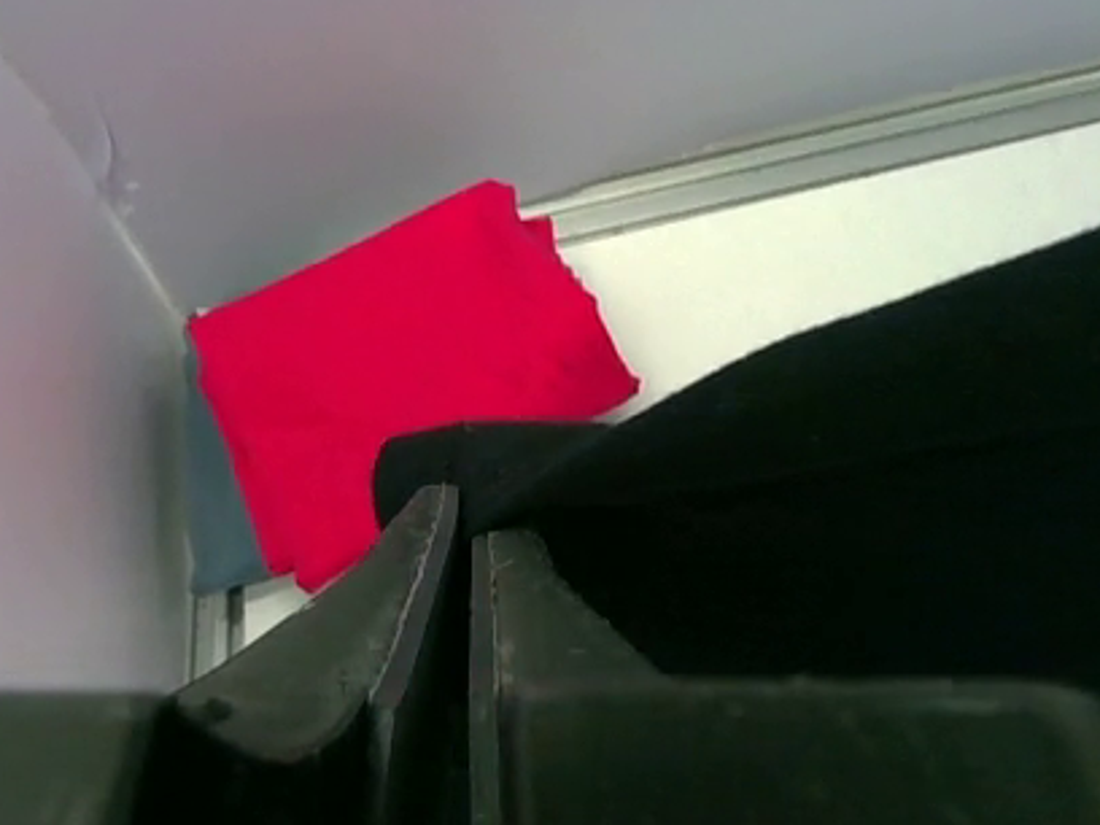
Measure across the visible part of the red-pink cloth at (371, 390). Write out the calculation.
True span ≈ 23.2 cm
Opposite edges: (235, 463), (578, 281)
Span in pixels = sqrt((578 - 235)^2 + (463 - 281)^2) = 388 px
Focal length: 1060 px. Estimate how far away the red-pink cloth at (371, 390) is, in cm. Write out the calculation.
Distance = focal length * true span / span in pixels = 1060 * 23.2 / 388 = 63.4 cm
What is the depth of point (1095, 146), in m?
0.737
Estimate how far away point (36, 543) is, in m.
0.565
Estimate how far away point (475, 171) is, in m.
0.778
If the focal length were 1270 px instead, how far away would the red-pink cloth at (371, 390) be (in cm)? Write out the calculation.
Distance = focal length * true span / span in pixels = 1270 * 23.2 / 388 = 75.9 cm
